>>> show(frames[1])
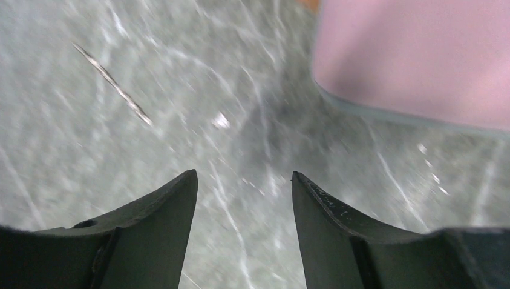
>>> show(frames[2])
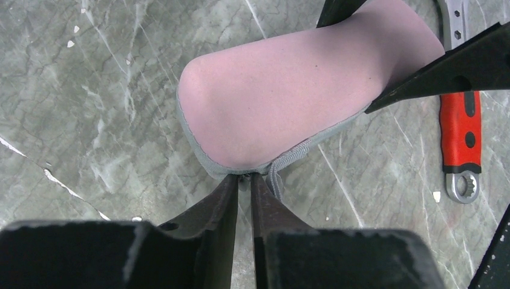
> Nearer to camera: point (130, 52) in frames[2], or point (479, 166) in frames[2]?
The nearer one is point (130, 52) in frames[2].
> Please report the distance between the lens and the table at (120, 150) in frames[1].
The camera is 23.7 centimetres from the table at (120, 150) in frames[1].
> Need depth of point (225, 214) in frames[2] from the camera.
Roughly 8.7 centimetres from the viewpoint.
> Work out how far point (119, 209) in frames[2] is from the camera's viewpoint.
Estimated at 16.5 centimetres.
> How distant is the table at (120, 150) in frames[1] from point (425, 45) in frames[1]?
24.6 centimetres
